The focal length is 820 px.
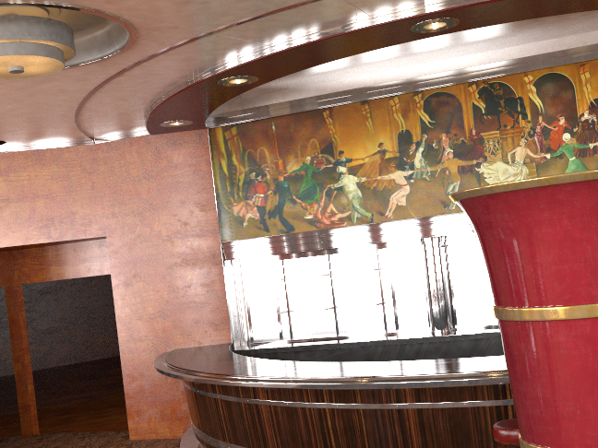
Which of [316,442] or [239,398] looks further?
[239,398]

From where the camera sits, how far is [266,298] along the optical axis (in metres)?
9.56

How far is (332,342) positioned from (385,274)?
3.15 feet

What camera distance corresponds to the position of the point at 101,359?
66.4 ft

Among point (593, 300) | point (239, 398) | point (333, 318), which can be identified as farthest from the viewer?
point (333, 318)

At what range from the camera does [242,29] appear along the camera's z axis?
233 inches

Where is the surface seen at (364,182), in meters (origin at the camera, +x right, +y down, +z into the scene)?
(0.71, -0.44, 8.94)

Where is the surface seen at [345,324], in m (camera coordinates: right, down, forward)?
(0.53, 1.14, 9.23)

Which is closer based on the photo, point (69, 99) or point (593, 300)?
point (593, 300)

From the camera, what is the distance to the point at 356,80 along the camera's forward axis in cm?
890

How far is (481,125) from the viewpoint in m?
8.51

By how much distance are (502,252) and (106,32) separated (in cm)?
533

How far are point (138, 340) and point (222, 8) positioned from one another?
5219 millimetres

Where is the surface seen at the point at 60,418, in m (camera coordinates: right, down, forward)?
(-3.55, 2.90, 12.00)

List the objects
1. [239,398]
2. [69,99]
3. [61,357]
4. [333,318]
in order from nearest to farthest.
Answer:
[239,398], [69,99], [333,318], [61,357]

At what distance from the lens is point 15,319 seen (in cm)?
1065

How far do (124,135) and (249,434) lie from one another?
4.29m

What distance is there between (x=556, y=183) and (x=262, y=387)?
18.4 ft

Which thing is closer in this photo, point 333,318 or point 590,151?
point 590,151

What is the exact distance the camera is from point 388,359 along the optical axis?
8601 millimetres

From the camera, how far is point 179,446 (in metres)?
8.96

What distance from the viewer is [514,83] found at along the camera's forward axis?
8.40 metres

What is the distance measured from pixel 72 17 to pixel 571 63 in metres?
4.84
